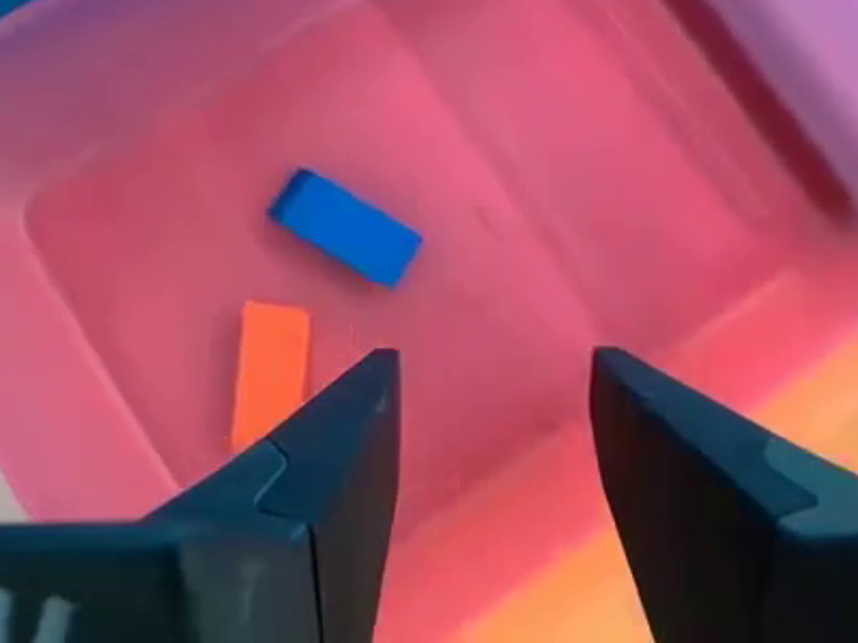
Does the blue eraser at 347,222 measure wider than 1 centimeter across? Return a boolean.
True
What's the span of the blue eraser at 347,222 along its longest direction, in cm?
Approx. 4.9 centimeters
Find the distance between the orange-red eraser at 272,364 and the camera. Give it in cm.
Approx. 22.3 centimeters
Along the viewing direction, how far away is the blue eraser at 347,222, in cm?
Approx. 23.0 centimeters
